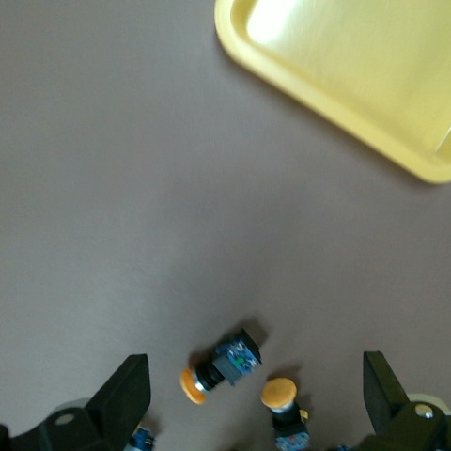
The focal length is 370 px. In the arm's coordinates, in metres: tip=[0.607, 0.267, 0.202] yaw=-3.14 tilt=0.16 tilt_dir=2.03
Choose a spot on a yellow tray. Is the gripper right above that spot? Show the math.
Yellow tray: pixel (421, 77)
Spot straight below the gripper: (252, 235)
Gap right in the picture ≈ 0.161 m
Gap up in the picture ≈ 0.147 m
Picture right, in the arm's axes = (cos(yaw), sin(yaw)) = (cos(-3.14), sin(-3.14)) = (-1.000, -0.002)
Picture up, in the arm's axes = (-sin(yaw), cos(yaw)) = (0.002, -1.000)
Move = gap right × picture right + gap up × picture up = 0.161 × (-1.000, -0.002) + 0.147 × (0.002, -1.000) = (-0.161, -0.147) m
Goal = tip + move = (0.607, 0.267) + (-0.161, -0.147) = (0.446, 0.120) m
Length of the move = √((-0.161)² + (-0.147)²) = 0.218 m
Lined up (within 0.02 m)? 0.218 ≥ 0.02, so no
